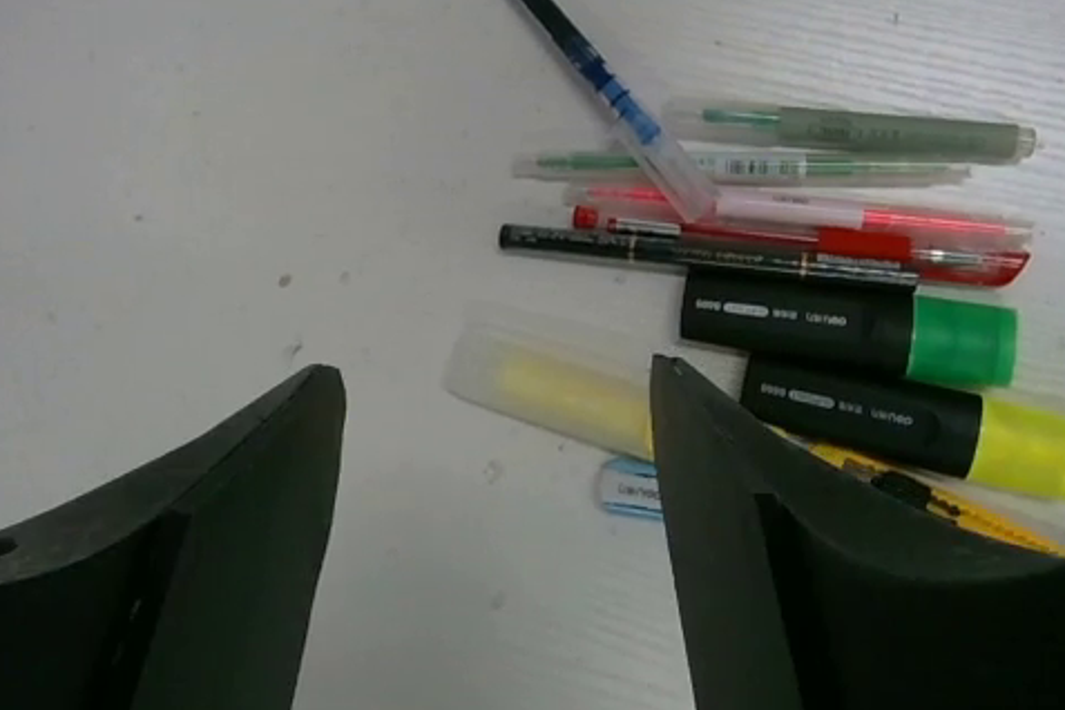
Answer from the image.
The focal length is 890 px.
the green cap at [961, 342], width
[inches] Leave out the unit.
1.2
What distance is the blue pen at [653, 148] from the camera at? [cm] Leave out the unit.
30.0
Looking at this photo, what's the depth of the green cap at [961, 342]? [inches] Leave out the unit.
10.8
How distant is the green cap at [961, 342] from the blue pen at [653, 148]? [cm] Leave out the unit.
11.6
